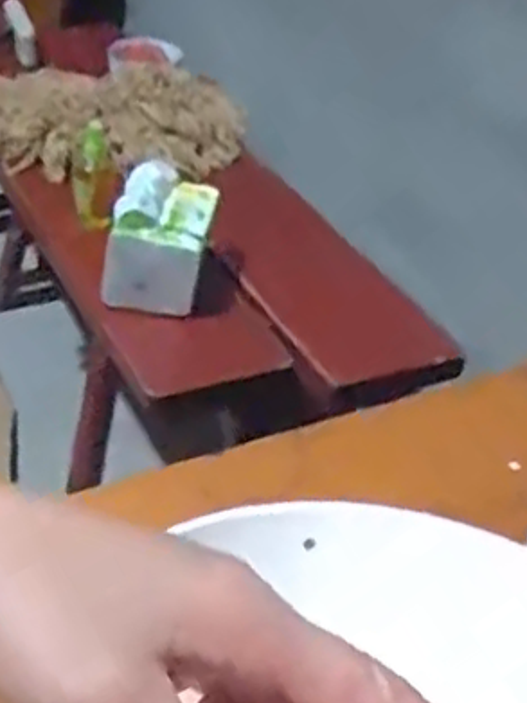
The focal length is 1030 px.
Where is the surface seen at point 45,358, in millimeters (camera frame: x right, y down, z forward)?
(-444, 14, 2070)

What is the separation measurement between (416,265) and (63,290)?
66.7cm

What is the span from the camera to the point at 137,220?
3.469 ft

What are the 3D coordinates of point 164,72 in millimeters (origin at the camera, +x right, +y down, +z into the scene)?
(-137, -384, 1429)

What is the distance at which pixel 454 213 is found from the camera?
177.3cm

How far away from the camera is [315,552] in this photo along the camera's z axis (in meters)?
0.40

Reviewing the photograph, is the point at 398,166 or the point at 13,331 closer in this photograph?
the point at 398,166

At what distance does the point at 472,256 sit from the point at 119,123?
72.6cm

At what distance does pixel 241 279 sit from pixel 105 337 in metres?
0.16

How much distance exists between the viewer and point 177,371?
113.2 centimetres

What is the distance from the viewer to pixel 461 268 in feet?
5.98

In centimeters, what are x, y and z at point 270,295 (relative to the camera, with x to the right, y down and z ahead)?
(0.8, -6.3, 118.2)

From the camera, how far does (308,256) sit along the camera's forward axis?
1166mm

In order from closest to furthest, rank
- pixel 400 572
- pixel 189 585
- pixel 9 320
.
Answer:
1. pixel 189 585
2. pixel 400 572
3. pixel 9 320

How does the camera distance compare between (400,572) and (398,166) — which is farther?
(398,166)

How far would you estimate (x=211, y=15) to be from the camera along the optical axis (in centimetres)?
157.9

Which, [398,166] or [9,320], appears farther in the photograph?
[9,320]

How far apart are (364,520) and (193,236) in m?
0.69

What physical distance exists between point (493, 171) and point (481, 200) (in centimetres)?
5.3

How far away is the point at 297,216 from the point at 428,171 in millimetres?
657

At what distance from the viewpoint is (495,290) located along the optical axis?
5.964 ft

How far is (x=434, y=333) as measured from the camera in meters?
1.22

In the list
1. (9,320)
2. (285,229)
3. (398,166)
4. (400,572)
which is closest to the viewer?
(400,572)
